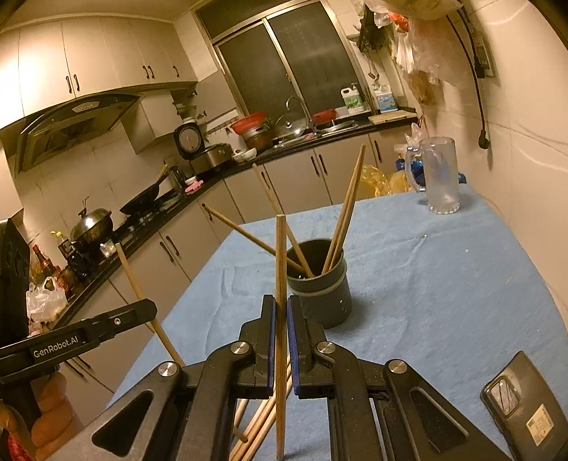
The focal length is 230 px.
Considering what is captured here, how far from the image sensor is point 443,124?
30.02 inches

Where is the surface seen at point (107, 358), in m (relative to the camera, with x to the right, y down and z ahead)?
(-0.755, 0.539, 0.663)

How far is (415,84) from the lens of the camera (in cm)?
75.3

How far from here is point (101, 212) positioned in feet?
3.19

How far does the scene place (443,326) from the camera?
22.0cm

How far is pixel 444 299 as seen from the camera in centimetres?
25.2

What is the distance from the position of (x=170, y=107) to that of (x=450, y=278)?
2.04 m

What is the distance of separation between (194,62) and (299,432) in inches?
100.17

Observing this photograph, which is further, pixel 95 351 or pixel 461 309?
pixel 95 351

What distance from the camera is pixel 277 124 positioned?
6.404 feet

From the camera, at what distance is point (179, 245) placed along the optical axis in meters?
1.21

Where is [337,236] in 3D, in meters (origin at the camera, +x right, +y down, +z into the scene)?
(0.061, 0.007, 0.264)

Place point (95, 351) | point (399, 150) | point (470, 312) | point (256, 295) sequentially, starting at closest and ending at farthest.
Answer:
point (470, 312)
point (256, 295)
point (95, 351)
point (399, 150)

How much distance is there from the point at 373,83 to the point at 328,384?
1.95 meters

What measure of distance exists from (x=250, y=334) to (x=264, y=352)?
0.51 inches

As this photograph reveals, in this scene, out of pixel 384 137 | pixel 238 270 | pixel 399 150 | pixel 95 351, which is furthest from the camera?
pixel 384 137

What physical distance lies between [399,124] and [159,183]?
1.47 meters

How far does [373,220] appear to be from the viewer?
490mm

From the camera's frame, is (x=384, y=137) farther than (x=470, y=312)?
Yes

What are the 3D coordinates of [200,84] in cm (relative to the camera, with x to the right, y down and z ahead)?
(-78.8, -141.6, 180.8)

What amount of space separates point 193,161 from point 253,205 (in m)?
0.60

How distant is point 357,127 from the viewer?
1.33 m

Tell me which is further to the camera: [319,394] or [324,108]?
[324,108]
